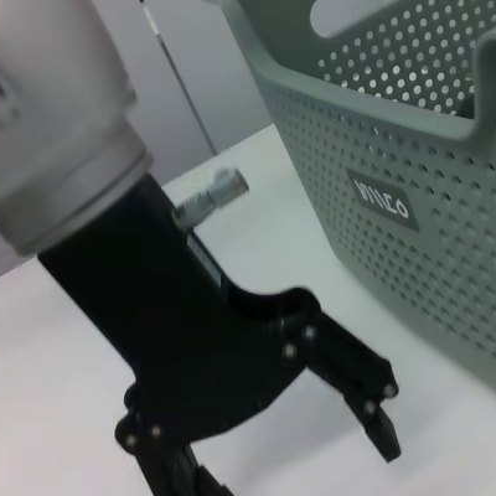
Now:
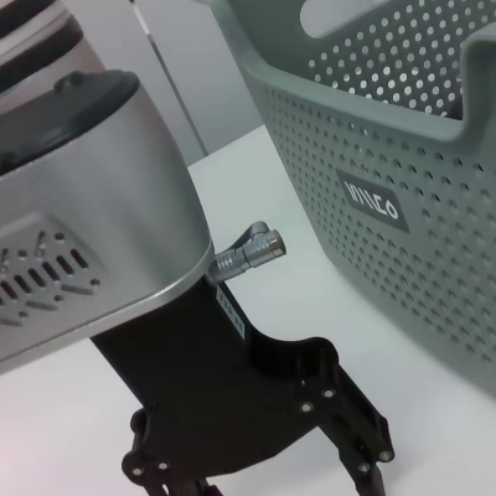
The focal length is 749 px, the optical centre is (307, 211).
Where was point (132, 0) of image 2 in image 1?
[141, 0]
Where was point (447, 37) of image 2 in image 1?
[456, 36]
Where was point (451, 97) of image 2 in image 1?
[461, 96]
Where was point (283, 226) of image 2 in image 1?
[292, 225]
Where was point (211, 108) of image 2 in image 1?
[220, 108]
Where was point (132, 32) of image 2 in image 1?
[140, 33]
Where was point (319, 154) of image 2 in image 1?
[329, 153]
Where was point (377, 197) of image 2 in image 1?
[387, 196]
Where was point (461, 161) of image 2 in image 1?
[472, 160]
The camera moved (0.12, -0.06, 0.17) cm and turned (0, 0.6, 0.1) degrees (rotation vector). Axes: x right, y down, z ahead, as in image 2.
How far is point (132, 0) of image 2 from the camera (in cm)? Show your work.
Match in image 1: (141, 0)
Lens distortion: small
Corrected for the turn = (141, 0) rotated by (0, -0.6, -0.1) degrees = (132, 0)
Parallax in x = 132 − 132 = 0 px, too small to triangulate
Depth ≈ 76.3 cm
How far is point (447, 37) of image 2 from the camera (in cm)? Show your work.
Match in image 1: (456, 36)
Lens distortion: small
Corrected for the turn = (456, 36) rotated by (0, -0.6, -0.1) degrees = (448, 36)
Parallax in x = 448 − 447 = 1 px, too small to triangulate
Depth ≈ 51.8 cm
